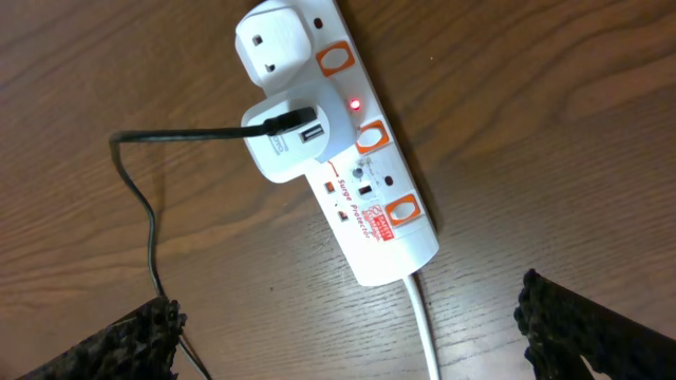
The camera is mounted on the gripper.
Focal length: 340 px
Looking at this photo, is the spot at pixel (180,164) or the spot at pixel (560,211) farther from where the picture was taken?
the spot at pixel (180,164)

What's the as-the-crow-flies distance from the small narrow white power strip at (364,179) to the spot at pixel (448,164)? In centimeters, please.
6.1 centimeters

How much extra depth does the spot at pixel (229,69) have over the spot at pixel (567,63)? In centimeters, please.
5.1 centimeters

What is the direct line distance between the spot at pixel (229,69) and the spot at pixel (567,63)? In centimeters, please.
22.9 centimeters

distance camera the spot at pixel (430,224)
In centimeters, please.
24.0 centimeters

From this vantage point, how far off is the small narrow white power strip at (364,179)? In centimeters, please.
23.2 centimeters

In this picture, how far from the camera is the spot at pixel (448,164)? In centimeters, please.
24.1 centimeters

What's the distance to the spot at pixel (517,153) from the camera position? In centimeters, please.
22.8 centimeters

